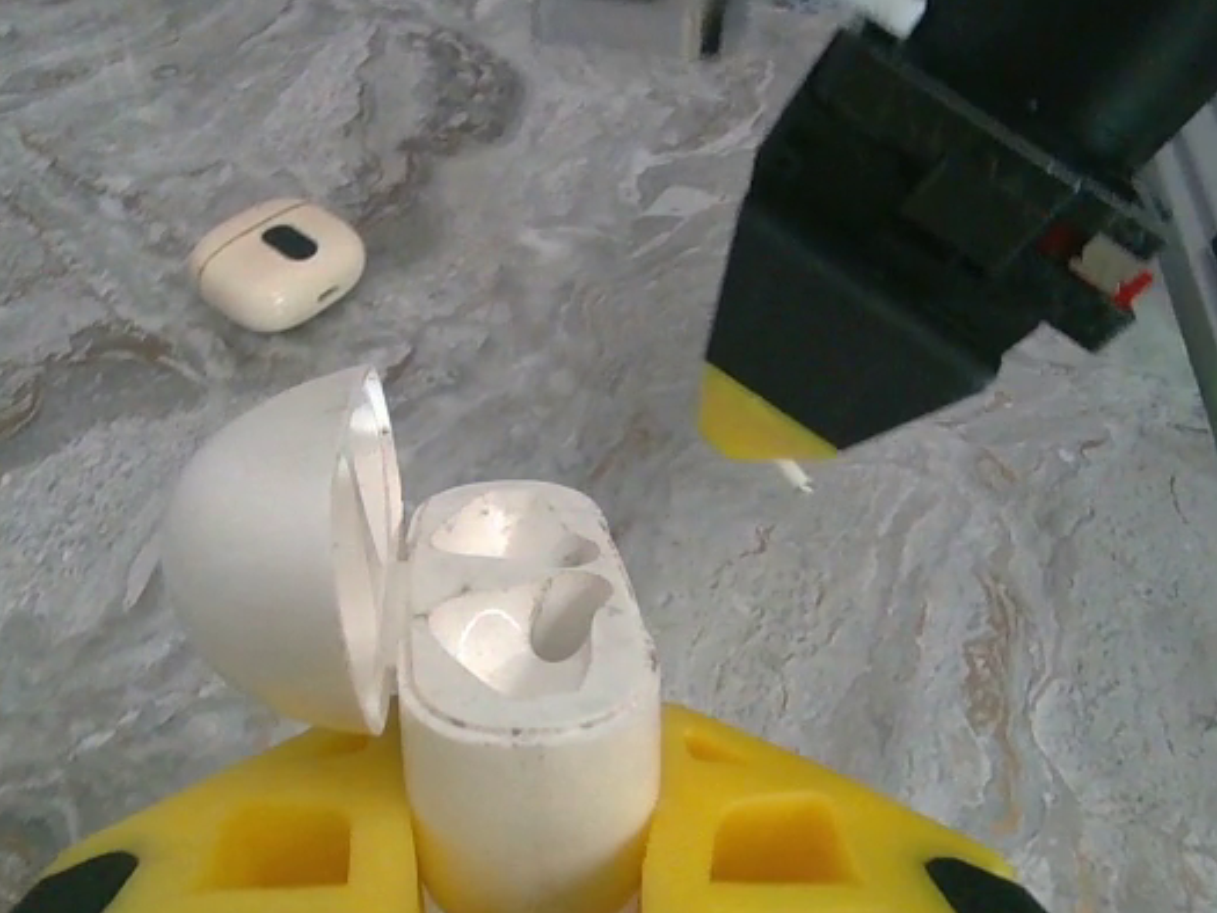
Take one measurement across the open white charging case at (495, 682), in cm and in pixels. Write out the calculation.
True span ≈ 4.2 cm
Edges: (242, 416), (642, 838)
Apparent span = √((642 - 242)² + (838 - 416)²) = 581 px
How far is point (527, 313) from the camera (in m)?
0.318
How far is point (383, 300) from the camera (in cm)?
31.5
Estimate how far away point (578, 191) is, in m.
0.373
